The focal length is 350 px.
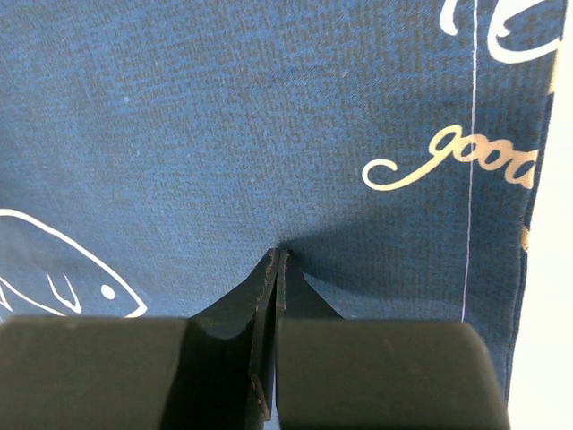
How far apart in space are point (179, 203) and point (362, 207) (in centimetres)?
8.1

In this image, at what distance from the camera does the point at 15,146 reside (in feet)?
0.60

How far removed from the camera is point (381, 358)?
0.103 feet

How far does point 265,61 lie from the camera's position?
109 mm

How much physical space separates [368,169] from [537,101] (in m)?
0.05

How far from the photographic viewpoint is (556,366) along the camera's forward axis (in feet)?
0.39

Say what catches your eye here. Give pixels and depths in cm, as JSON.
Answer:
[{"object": "cloth", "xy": [224, 116], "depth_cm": 12.4}]

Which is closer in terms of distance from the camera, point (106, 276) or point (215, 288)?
point (215, 288)

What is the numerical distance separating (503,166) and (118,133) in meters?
0.14

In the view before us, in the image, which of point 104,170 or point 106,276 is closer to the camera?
point 104,170

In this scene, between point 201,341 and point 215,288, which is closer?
point 201,341

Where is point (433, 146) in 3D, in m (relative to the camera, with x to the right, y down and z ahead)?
(0.040, -0.019, 0.101)

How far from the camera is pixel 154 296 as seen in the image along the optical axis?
0.20m

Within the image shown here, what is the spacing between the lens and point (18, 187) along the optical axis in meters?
0.20

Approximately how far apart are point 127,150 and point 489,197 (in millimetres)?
140

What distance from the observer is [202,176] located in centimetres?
14.1

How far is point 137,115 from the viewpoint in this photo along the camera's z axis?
0.14 meters

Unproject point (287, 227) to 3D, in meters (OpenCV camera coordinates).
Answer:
(-0.003, 0.006, 0.136)
